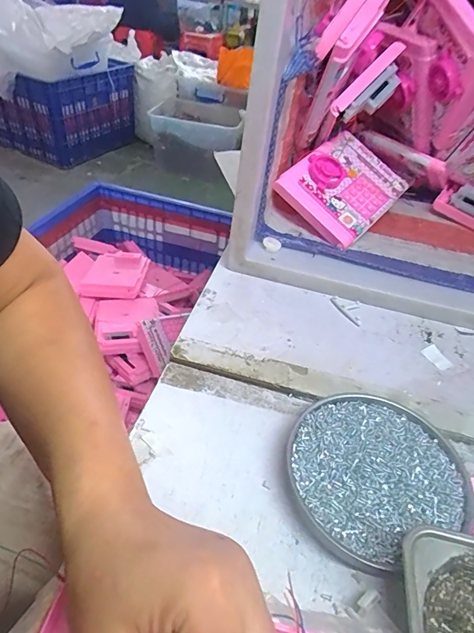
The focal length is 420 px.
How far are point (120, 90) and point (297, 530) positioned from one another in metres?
2.543

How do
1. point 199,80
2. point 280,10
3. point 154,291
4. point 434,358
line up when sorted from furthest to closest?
point 199,80
point 154,291
point 434,358
point 280,10

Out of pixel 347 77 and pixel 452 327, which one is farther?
pixel 347 77

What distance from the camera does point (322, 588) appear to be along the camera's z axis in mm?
274

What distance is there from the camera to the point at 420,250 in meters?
0.565

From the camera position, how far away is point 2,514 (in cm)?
34.3

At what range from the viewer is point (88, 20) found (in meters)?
2.069

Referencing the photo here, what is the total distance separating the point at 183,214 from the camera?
1189 millimetres

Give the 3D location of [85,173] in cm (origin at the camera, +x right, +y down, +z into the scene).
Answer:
(-81.5, -76.5, 223.4)

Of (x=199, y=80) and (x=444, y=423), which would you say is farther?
(x=199, y=80)

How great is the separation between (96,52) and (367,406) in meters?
2.376

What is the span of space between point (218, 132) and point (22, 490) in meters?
2.067

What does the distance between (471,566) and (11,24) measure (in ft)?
9.460

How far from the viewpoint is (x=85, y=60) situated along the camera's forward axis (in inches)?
79.53

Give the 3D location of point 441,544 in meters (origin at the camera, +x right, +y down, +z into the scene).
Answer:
(0.128, 0.143, 0.261)

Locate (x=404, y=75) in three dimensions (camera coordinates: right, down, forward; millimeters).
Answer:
(220, -315, 544)

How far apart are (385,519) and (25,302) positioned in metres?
0.302

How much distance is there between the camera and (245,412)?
37.1 centimetres

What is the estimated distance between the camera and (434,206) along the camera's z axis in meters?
0.646

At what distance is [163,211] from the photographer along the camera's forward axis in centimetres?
118.9

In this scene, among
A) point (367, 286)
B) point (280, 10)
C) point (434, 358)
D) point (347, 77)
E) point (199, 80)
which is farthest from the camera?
point (199, 80)

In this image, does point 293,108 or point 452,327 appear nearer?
point 452,327

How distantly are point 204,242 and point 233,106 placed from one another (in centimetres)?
129.3
